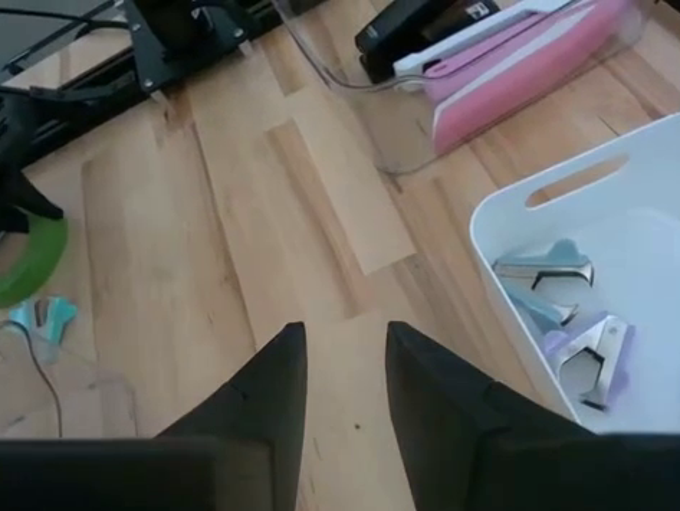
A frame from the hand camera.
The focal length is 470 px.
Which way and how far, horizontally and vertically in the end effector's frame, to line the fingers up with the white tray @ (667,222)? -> Right by 21.4 cm, then down by 2.1 cm.
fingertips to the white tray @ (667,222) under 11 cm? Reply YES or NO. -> NO.
